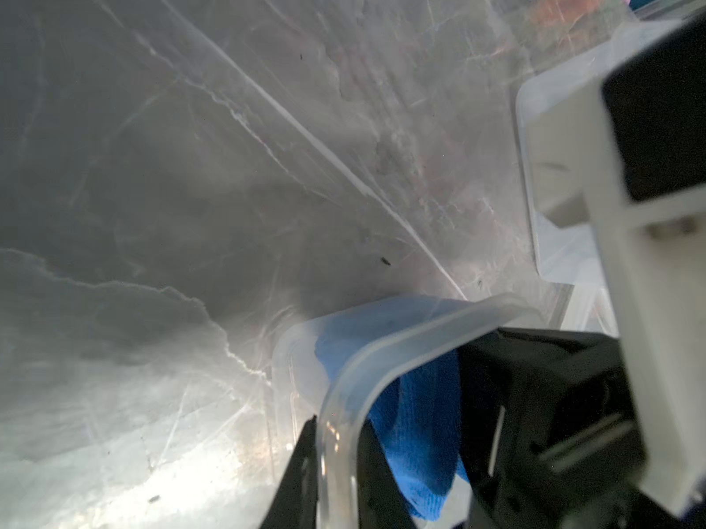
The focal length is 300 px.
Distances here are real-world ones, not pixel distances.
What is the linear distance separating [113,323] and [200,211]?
1.95 inches

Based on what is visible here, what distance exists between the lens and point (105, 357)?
103mm

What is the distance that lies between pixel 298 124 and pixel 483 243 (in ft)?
0.53

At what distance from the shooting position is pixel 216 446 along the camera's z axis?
0.13 meters

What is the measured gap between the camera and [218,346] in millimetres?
125

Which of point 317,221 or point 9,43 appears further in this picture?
point 317,221

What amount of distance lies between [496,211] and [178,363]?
0.763ft

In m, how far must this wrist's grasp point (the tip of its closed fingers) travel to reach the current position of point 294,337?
0.06

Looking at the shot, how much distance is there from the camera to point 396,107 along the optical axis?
0.17 metres

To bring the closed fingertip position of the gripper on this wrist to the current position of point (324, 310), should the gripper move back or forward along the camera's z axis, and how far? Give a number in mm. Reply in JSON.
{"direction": "forward", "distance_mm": 59}

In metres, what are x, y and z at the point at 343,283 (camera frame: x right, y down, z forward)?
(-0.006, 0.010, 0.160)

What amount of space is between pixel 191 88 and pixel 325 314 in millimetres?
110

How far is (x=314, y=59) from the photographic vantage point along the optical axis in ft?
0.47

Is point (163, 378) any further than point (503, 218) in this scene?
No

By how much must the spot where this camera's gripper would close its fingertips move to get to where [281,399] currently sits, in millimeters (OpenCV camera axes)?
(-32, 10, 47)

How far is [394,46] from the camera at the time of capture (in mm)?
173

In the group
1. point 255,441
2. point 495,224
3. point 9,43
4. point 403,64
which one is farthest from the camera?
point 495,224

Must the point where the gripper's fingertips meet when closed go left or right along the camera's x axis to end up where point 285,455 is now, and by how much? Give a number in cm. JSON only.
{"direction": "left", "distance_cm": 3.0}

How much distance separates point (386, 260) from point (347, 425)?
0.10 m

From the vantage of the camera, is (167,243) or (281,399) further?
(281,399)

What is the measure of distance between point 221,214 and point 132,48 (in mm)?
62

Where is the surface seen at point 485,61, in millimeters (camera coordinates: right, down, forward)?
(96, -139, 221)

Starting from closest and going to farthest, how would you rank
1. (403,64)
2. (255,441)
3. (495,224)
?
(255,441)
(403,64)
(495,224)

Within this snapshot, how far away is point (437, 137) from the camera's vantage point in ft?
0.64

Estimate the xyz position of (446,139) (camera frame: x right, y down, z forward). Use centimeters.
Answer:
(6.2, -7.9, 20.1)

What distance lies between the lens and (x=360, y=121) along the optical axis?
16.2cm

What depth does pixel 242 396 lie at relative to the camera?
131 millimetres
